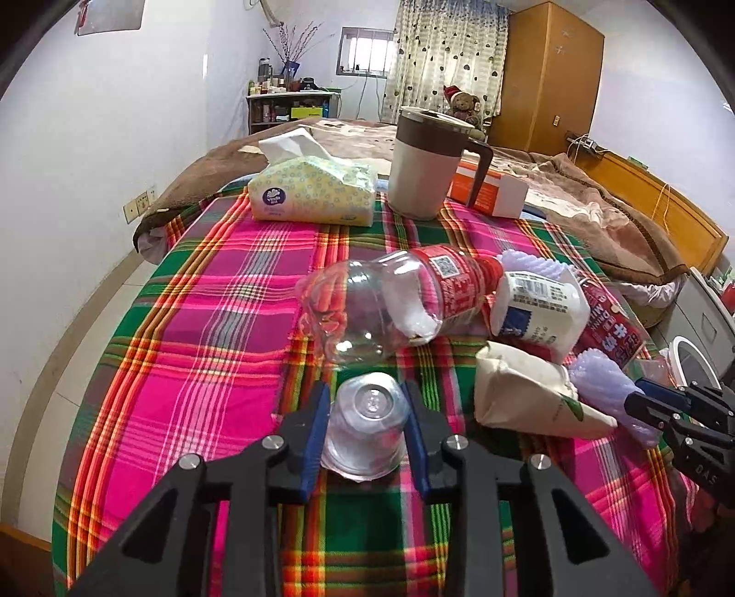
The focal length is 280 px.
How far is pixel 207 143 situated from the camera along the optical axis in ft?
4.373

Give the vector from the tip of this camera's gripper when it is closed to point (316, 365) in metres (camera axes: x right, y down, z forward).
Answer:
(-0.027, -0.006, 0.035)

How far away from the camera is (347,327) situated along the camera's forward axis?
0.453ft

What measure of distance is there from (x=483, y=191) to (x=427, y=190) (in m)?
0.109

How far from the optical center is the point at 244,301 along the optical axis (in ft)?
0.642

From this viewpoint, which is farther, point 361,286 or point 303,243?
point 303,243

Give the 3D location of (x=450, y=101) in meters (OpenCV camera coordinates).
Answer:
(0.769, -1.895, 1.859)

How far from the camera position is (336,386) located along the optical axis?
15.7 cm

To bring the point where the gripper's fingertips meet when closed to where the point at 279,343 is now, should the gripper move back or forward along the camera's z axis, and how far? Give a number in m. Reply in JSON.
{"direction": "forward", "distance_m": 0.043}

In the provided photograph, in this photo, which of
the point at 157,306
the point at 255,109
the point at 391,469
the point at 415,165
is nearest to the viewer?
the point at 391,469

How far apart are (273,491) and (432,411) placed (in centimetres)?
5.8

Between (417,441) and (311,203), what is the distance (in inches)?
9.94

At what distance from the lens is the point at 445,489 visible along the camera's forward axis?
0.203 ft

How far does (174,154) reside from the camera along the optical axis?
1.062 metres

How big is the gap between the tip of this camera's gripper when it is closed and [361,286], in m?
0.051

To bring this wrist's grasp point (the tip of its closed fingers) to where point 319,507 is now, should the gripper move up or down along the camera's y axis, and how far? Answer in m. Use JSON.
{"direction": "down", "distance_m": 0.054}

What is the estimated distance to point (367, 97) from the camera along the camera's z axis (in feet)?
6.342

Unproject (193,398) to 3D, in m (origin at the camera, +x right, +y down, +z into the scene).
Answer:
(-0.097, 0.046, 0.137)

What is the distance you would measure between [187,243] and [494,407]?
1.005ft

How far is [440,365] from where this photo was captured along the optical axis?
176mm

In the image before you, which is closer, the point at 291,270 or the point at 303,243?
the point at 291,270

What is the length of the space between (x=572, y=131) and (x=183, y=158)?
8.481 feet

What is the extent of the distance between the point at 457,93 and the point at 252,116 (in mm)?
1739

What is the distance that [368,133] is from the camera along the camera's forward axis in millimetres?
1097

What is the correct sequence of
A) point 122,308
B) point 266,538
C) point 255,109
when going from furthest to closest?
1. point 255,109
2. point 122,308
3. point 266,538

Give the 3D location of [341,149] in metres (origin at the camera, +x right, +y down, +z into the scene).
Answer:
(-0.068, -0.526, 0.775)
